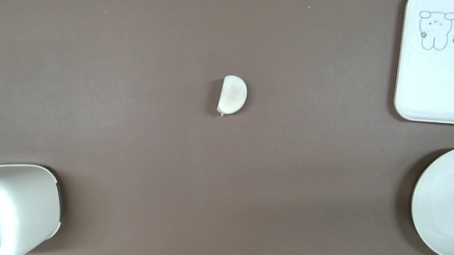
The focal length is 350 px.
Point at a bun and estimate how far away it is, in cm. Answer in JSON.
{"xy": [232, 96], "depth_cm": 57.9}
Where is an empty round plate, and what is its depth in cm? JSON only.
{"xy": [443, 204], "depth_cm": 60.5}
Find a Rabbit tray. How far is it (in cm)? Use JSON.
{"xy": [433, 55], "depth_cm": 58.8}
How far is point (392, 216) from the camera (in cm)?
61.5
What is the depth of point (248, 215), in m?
0.620
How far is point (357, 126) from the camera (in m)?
0.604
